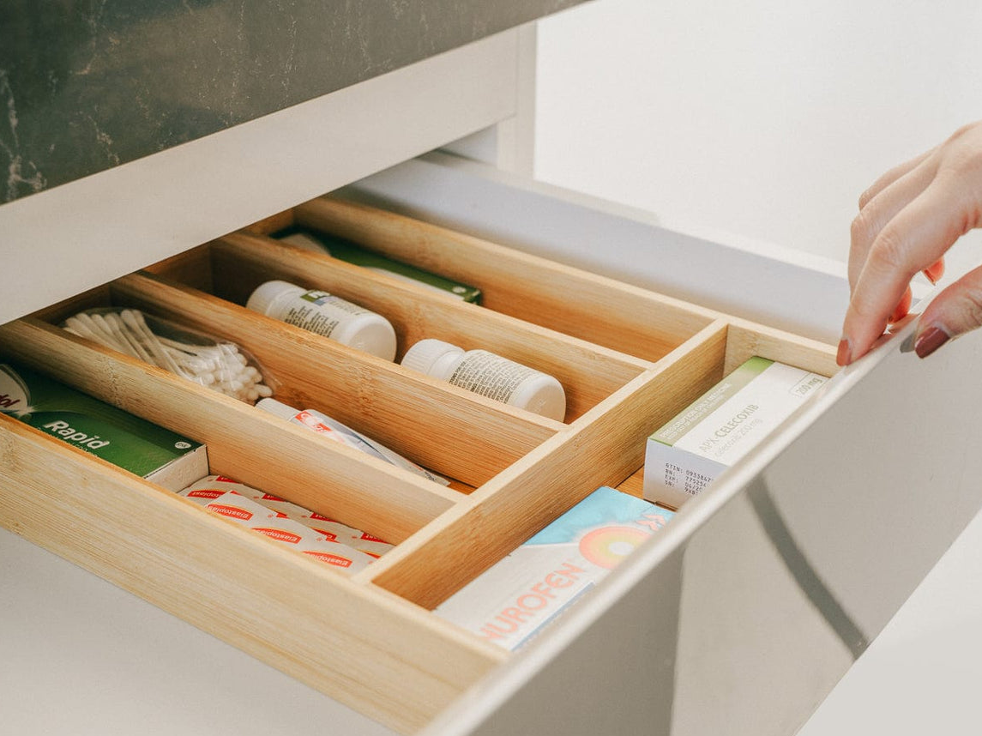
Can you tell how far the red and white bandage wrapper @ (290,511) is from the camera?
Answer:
70.2 centimeters
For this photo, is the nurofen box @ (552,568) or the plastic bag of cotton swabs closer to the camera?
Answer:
The nurofen box
